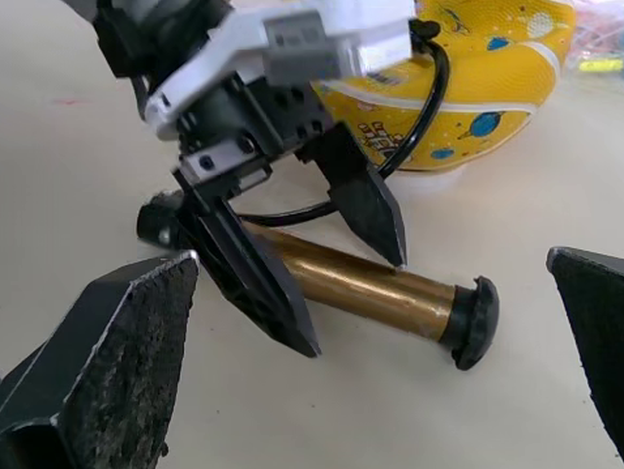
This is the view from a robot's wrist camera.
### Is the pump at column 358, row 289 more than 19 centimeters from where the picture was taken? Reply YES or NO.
YES

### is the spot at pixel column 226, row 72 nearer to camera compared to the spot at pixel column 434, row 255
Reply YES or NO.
YES

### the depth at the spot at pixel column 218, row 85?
19.7 centimeters

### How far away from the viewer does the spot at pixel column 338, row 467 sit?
20.8 centimeters

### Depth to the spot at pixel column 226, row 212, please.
20.6 centimeters

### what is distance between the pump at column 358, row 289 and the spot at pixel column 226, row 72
12.6 centimeters

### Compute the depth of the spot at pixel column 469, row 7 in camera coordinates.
29.5 centimeters

